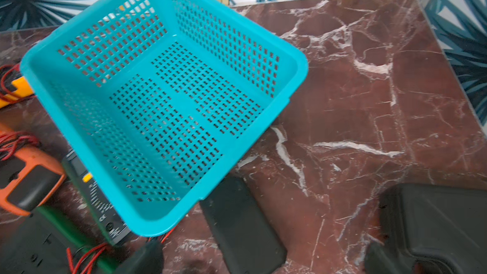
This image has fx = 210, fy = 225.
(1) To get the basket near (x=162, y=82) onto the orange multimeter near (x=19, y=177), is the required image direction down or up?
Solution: down
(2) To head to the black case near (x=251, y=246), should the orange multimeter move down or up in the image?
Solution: down
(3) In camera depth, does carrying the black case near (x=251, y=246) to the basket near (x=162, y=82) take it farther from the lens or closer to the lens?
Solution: farther
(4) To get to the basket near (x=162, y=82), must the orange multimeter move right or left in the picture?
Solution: right
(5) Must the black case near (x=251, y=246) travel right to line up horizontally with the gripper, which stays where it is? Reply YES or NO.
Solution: YES
